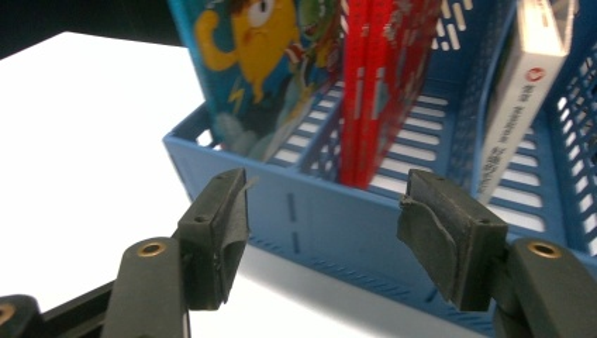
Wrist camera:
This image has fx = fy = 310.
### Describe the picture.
A black two-fingered gripper is in front of a blue slotted plastic holder with books standing in its compartments, on a white surface.

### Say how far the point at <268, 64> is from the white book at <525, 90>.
16.8 cm

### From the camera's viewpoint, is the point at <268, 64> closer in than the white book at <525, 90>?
No

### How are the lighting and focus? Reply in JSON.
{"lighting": "bright, with the white surface overexposed", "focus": "slightly soft"}

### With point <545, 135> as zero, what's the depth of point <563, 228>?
-6.9 cm

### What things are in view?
Blue slotted holder, several books, black gripper fingers, white surface

